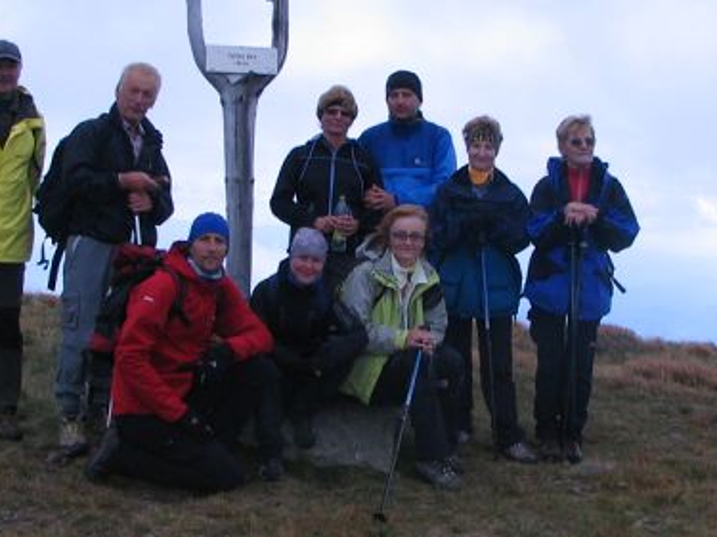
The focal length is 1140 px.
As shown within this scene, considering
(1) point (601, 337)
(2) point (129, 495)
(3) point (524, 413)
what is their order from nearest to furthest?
(2) point (129, 495)
(3) point (524, 413)
(1) point (601, 337)

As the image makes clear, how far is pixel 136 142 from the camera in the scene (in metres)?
8.33

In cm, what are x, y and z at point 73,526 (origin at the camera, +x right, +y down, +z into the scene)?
(-171, 155, 694)

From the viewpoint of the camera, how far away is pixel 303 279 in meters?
8.18

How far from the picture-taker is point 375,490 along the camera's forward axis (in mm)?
7927

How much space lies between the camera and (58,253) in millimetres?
8272

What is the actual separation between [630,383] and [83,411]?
6.49 m

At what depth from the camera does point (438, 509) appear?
7541 mm

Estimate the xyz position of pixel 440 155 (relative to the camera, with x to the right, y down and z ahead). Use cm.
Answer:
(65, -89, 901)

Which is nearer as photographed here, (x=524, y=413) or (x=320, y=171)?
(x=320, y=171)

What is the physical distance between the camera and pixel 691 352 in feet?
56.6

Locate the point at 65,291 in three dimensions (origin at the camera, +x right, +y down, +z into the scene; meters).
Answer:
(-2.07, 0.16, 8.22)

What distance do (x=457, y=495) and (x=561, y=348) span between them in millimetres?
1644

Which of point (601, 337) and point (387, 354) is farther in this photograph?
point (601, 337)

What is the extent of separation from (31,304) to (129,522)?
30.9 feet

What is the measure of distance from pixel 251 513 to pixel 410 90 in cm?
349

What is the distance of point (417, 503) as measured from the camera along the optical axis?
7668 mm

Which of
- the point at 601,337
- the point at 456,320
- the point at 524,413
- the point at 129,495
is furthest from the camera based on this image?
the point at 601,337

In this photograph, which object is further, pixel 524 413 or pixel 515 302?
pixel 524 413

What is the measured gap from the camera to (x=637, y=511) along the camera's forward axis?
296 inches

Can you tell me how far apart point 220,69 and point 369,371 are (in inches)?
119

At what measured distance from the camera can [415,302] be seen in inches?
332

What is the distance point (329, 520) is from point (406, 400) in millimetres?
1320
